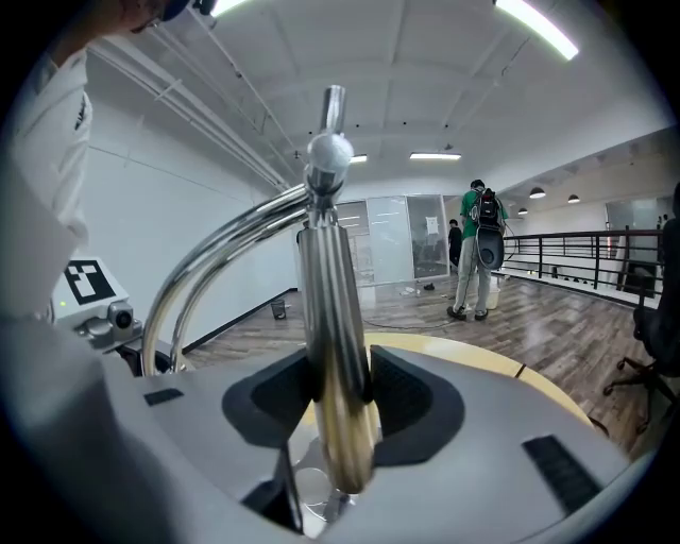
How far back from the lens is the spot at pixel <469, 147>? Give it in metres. Around 2.99 meters
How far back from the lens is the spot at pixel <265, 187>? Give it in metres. Around 3.53 meters
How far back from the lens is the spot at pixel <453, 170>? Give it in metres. Around 3.75 meters
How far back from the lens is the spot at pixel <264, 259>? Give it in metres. Around 3.34 meters
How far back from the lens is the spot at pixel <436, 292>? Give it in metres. Around 2.85 meters
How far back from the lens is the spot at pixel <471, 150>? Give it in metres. Around 3.04 meters
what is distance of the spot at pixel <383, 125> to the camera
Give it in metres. Around 2.86 meters
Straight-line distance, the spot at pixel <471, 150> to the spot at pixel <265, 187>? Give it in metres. Around 5.57 meters
